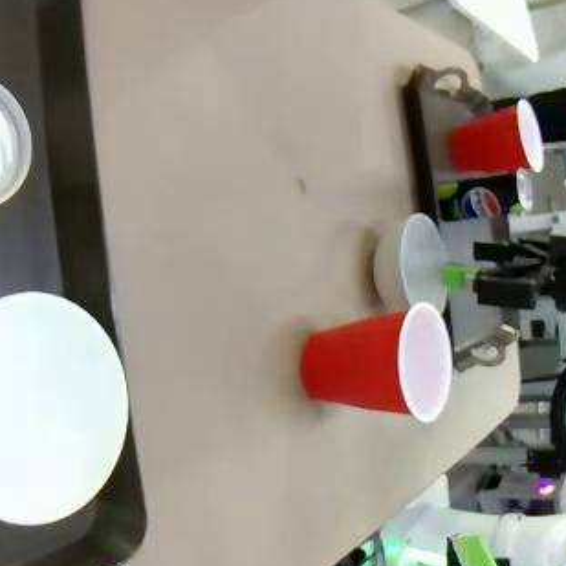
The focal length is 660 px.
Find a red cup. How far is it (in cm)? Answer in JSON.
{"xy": [391, 361], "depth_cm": 52.5}
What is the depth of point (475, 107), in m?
0.937
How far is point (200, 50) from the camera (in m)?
0.519
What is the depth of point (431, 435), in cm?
81.7
